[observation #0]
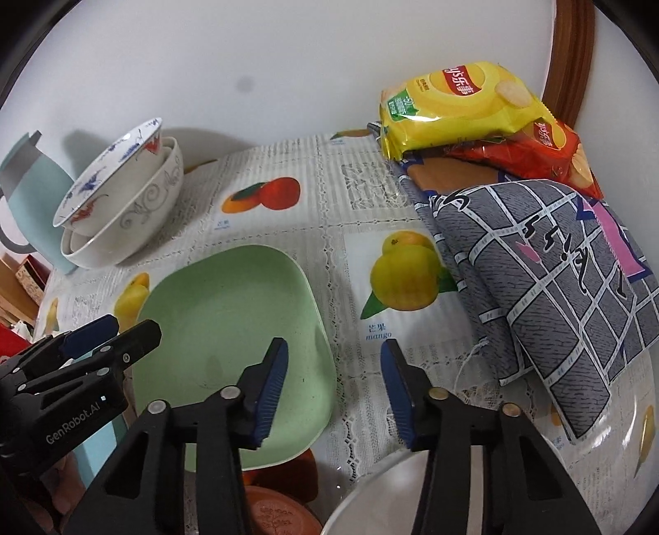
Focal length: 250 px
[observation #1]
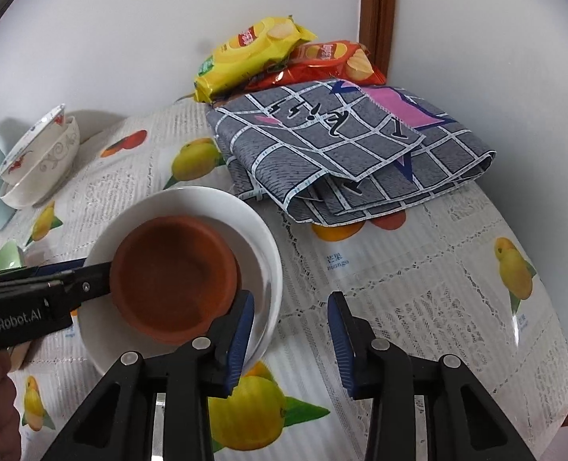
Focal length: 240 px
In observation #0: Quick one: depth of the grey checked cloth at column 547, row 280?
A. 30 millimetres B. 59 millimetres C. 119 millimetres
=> C
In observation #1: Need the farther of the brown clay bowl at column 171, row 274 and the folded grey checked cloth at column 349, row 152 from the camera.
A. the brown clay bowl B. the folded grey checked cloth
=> B
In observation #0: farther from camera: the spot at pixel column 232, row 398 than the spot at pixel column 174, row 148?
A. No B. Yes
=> A
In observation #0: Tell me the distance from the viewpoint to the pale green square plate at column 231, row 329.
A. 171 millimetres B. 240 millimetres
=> A
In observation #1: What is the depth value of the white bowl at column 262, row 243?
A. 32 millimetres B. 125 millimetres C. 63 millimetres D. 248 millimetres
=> B
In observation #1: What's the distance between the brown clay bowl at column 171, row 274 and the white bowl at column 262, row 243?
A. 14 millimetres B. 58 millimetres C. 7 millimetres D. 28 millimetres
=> B
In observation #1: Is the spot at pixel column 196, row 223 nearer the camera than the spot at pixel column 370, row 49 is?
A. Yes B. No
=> A
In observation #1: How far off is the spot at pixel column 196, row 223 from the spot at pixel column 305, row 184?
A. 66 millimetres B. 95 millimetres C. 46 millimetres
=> A
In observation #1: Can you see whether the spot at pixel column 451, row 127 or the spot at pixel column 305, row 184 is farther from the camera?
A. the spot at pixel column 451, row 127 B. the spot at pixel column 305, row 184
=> A
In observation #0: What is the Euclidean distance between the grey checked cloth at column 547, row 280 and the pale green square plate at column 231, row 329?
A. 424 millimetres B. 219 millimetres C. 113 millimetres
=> B
